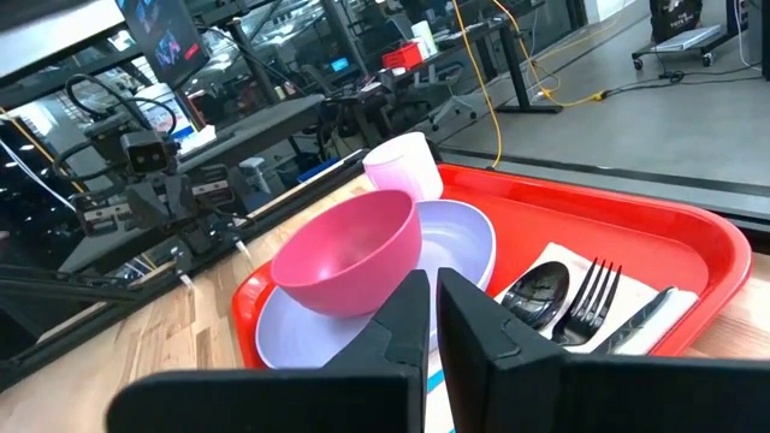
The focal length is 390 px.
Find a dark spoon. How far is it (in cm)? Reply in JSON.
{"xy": [535, 295], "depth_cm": 28.4}
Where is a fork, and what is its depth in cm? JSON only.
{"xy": [579, 325], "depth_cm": 26.3}
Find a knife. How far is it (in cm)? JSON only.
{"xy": [634, 324], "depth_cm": 24.1}
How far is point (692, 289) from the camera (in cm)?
25.9
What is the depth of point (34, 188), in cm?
328.2
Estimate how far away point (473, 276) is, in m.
0.350
